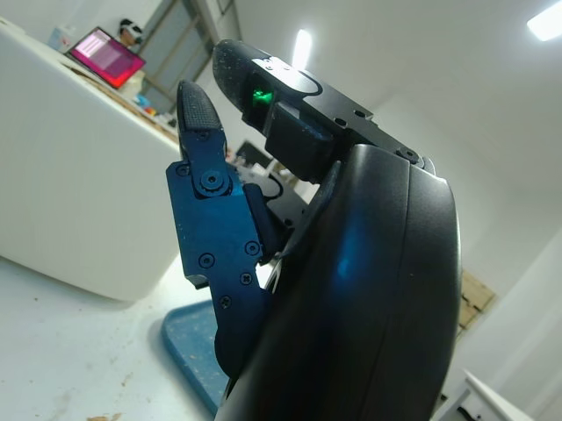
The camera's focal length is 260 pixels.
The photo places pixel (109, 163) at a depth of 21 cm.
From pixel (210, 275) to pixel (109, 163) it is 19 cm.
A straight line from pixel (207, 368) to pixel (254, 300) would be 22 cm long.
Measured from the camera, pixel (254, 300) is 7 cm away.
